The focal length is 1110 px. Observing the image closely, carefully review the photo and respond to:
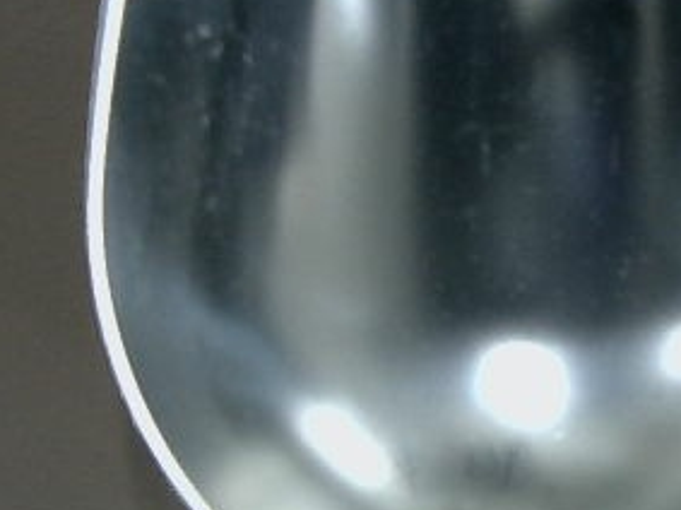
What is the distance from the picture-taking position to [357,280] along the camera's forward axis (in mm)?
136

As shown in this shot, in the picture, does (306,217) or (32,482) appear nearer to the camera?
(306,217)

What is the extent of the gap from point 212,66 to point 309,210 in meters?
0.02

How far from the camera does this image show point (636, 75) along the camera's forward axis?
0.14 meters

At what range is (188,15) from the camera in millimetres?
137

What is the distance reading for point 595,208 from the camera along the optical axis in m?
0.14

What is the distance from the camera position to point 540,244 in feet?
0.46

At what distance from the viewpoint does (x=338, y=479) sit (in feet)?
0.43

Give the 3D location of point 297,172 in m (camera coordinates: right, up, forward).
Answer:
(-0.005, 0.010, 0.138)

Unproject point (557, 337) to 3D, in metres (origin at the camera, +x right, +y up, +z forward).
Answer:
(0.027, -0.010, 0.137)

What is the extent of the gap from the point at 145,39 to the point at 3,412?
0.207 feet

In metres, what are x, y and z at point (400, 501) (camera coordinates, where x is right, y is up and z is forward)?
(0.007, -0.029, 0.130)

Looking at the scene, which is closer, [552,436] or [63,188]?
[552,436]

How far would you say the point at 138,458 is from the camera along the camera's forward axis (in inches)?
6.70

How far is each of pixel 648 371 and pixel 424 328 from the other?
0.03m

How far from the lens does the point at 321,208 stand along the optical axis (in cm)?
13.8

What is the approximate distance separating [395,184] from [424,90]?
0.01 meters

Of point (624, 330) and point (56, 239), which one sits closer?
point (624, 330)

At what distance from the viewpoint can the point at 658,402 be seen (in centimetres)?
13.4
